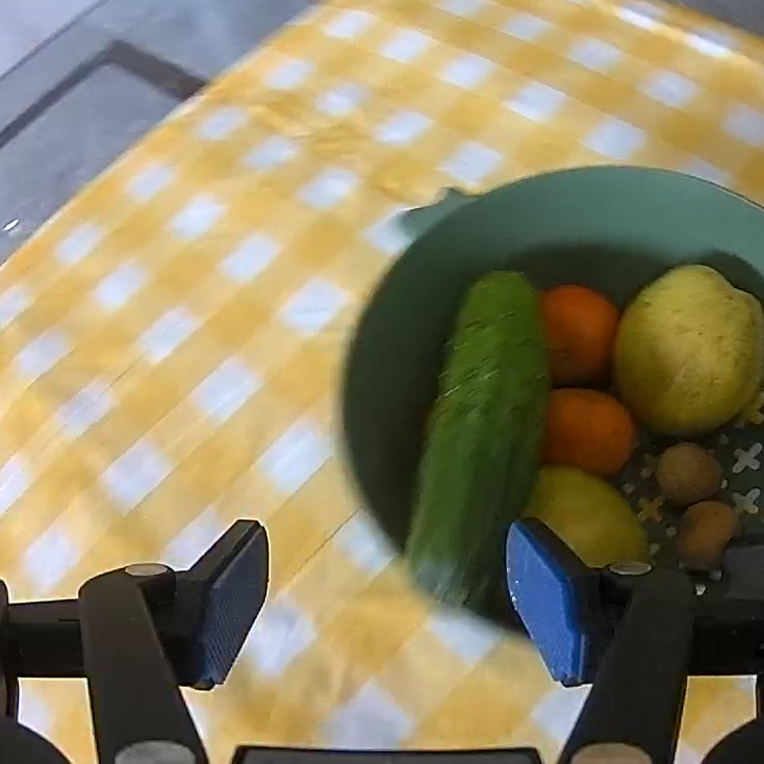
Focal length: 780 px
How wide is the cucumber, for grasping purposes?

1.5 in.

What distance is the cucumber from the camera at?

9.3 in.

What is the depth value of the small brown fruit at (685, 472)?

11.5 in.

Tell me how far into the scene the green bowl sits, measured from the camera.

12.9 in.

